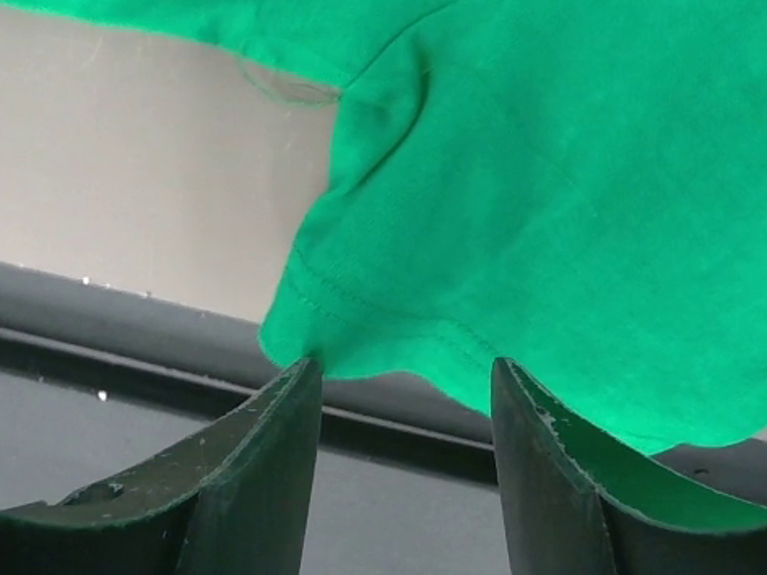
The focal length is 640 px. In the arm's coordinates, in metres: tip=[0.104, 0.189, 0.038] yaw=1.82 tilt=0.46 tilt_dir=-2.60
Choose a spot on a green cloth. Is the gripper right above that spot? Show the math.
Green cloth: at (636, 153)
Spot straight below the gripper: (420, 318)
Gap right in the image: about 0.050 m
Gap up in the image: about 0.047 m
Image right, in the arm's axes = (cos(yaw), sin(yaw)) = (cos(1.82), sin(1.82)) = (-0.247, 0.969)
Image up, in the arm's axes = (-sin(yaw), cos(yaw)) = (-0.969, -0.247)
Move = gap right * image right + gap up * image up = 0.050 * (-0.247, 0.969) + 0.047 * (-0.969, -0.247) = (-0.058, 0.037) m
New position = tip + move = (0.104, 0.189) + (-0.058, 0.037) = (0.046, 0.226) m
Distance to move = sqrt((-0.058)^2 + 0.037^2) = 0.069 m
Lined up (within 0.02 m)? 0.069 >= 0.02, so no
